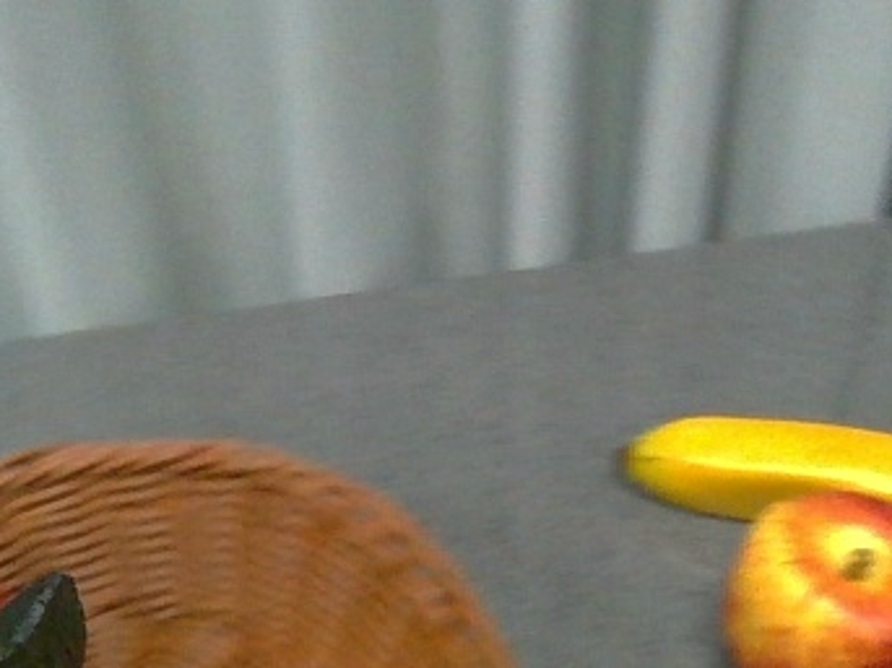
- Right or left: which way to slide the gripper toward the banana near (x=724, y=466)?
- Right.
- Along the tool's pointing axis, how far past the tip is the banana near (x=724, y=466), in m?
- 0.256 m.
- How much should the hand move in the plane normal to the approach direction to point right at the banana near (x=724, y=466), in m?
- 0.116 m to the right, then 0.166 m down.
